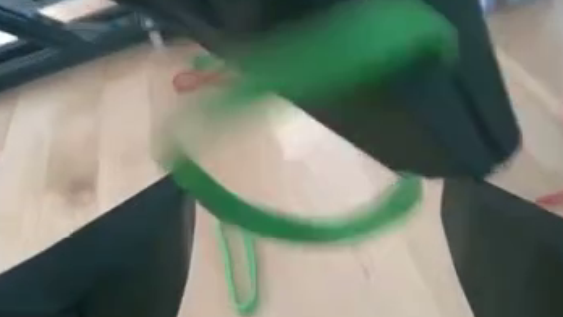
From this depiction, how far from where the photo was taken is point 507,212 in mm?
86

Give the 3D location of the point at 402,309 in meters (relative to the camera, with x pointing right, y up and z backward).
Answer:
(0.062, -0.077, -0.279)

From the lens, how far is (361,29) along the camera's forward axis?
0.059 m

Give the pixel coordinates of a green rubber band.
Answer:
[303,209]

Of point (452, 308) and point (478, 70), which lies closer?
point (478, 70)

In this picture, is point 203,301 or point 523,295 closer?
point 523,295

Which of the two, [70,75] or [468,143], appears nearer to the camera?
[468,143]

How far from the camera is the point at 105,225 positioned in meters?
0.078

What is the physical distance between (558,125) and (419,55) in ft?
1.052

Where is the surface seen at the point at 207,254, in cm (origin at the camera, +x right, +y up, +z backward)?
(-4.6, -5.9, -33.4)

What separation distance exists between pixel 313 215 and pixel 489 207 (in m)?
0.247

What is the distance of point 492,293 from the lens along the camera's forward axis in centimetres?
9.3

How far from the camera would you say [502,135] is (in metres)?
0.067

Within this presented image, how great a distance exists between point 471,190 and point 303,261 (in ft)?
0.731

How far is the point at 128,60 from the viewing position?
1.745 ft

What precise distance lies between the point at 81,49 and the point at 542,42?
0.437m

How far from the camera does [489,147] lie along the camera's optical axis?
0.067 metres

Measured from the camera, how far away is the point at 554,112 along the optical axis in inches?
13.68
